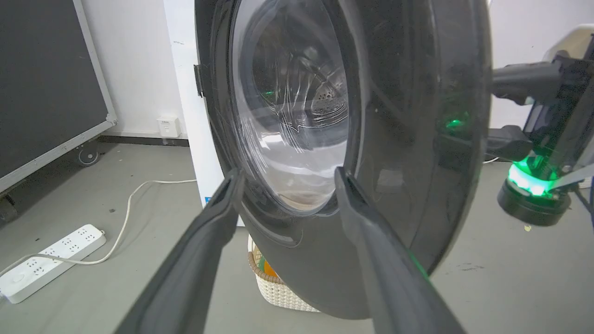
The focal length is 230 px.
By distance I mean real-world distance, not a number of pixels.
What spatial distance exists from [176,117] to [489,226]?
139.4 centimetres

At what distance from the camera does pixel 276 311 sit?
0.526m

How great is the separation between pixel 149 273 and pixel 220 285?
0.640ft

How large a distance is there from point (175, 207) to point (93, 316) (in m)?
0.370

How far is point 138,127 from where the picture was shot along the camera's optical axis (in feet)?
3.828

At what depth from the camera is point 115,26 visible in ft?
3.019

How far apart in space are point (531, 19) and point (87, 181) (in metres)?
1.934

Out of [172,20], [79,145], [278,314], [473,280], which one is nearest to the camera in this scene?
[172,20]

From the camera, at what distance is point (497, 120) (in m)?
1.051

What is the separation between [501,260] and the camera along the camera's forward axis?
2.165 feet

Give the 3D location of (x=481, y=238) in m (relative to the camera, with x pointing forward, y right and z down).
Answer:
(0.732, 0.626, 0.257)

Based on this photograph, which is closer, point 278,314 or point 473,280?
point 278,314

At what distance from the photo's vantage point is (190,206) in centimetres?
82.1

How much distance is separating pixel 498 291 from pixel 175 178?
1160 mm

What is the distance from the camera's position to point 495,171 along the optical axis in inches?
42.48

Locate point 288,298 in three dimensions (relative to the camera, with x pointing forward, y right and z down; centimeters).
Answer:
(48.3, -1.2, 29.6)

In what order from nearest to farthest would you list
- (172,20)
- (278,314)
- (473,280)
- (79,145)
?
(172,20) < (278,314) < (473,280) < (79,145)

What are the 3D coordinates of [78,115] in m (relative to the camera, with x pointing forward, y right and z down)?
(0.897, -0.881, -0.187)

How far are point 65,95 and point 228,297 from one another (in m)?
0.966

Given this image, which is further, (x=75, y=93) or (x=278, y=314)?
(x=75, y=93)

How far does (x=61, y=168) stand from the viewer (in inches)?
40.06

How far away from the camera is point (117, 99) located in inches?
43.00

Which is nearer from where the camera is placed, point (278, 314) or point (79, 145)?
point (278, 314)
